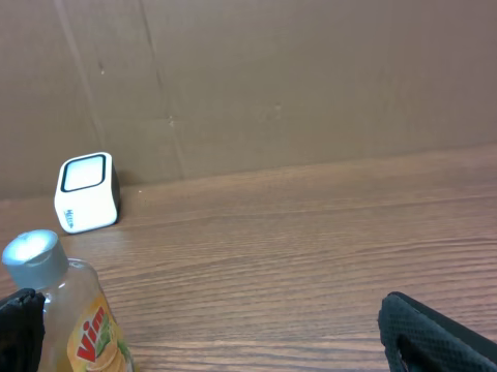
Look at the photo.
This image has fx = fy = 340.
Query: the small bottle relative to the jaws, all three axes please
Result: 85 mm left; 111 mm down; 76 mm forward
